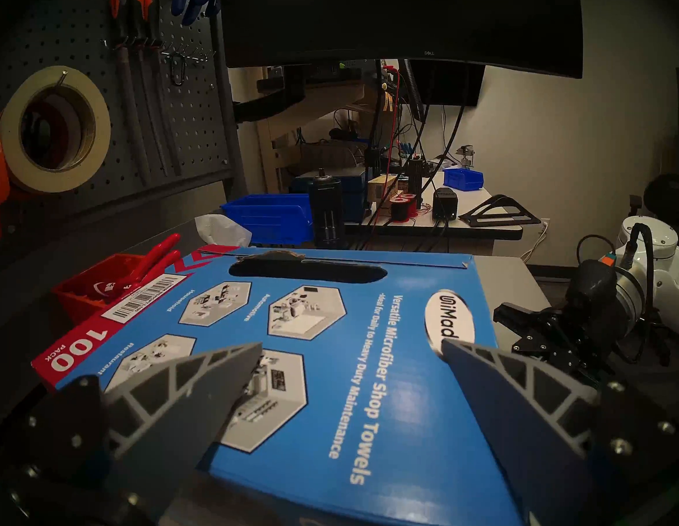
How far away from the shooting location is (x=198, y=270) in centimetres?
21.5

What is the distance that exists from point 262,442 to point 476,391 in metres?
0.070

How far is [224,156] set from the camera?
589mm

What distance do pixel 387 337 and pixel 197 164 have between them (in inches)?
21.06

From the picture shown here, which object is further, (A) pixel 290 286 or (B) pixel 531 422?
(A) pixel 290 286

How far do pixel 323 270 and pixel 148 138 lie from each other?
16.30 inches

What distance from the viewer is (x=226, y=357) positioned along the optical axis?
3.57 inches

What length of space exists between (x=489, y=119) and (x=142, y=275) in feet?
7.483

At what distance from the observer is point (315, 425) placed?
88 mm

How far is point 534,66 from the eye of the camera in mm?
401

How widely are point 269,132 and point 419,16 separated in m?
0.606

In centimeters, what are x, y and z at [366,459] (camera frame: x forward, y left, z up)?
(7.6, -0.8, -5.8)

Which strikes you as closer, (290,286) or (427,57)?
(290,286)

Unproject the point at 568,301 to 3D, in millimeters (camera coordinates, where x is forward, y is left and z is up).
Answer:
(212, -193, -32)

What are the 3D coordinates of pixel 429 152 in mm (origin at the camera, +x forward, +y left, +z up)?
(2004, -652, 811)

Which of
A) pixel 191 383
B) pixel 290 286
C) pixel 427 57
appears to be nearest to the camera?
pixel 191 383

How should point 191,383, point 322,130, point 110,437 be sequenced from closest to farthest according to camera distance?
point 110,437 < point 191,383 < point 322,130

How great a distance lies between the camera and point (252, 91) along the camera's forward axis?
77.6cm

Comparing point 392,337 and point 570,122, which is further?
point 570,122

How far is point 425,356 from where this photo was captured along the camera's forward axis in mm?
110

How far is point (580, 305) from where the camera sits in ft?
0.650

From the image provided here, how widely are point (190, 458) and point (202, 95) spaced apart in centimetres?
61.8

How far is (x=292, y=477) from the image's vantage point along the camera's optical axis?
2.87 inches
